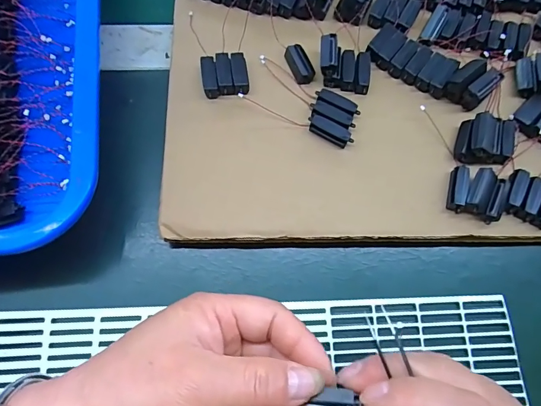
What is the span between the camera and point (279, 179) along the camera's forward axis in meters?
0.257

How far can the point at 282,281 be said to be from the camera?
247 mm

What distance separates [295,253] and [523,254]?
15.1cm

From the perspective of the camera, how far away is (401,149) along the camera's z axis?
10.34 inches

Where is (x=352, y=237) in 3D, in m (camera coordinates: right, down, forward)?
(0.051, 0.021, 0.243)

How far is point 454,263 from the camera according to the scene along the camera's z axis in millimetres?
257

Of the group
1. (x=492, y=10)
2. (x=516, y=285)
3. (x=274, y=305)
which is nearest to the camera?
(x=274, y=305)

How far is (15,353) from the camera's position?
228 mm

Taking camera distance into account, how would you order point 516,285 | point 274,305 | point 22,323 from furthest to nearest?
point 516,285 > point 22,323 > point 274,305

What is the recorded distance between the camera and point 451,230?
0.246 m

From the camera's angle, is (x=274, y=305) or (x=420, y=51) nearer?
(x=274, y=305)

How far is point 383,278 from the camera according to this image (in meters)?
0.252

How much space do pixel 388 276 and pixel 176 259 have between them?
5.38 inches

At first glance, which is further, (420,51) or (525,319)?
(420,51)

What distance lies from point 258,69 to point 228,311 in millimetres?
170

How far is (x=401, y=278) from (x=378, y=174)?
68mm

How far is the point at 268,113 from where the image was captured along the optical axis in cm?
26.5

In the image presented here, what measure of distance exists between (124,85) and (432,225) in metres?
0.236

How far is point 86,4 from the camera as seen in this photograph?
24.8cm

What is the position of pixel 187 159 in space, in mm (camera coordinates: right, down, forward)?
(-53, -28, 253)

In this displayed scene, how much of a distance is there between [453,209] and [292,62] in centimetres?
14.7

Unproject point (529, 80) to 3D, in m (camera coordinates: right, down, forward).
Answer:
(0.180, -0.085, 0.273)

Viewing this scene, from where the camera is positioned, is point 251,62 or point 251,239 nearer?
point 251,239
